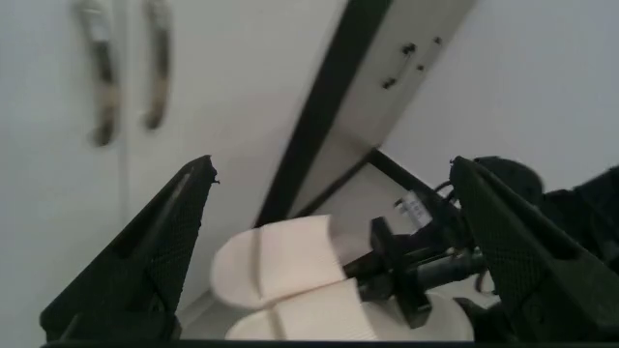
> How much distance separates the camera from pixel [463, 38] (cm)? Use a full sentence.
From where the picture was taken, pixel [463, 38] is about 104.6 cm away.
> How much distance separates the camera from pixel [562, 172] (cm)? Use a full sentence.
Pixel [562, 172] appears at a camera distance of 109.1 cm.
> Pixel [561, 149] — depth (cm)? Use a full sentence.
From the look of it, pixel [561, 149] is 106.0 cm from the camera.
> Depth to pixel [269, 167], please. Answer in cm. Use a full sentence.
The camera's distance to pixel [269, 167] comes out to 53.2 cm.
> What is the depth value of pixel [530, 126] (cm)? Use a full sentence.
The camera is separated from pixel [530, 126] by 107.3 cm.
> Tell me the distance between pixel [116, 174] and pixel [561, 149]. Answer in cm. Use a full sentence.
The vector from pixel [116, 174] to pixel [561, 149] has a length of 131.1 cm.
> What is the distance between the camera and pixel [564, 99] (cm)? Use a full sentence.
Pixel [564, 99] lies at roughly 99.3 cm from the camera.
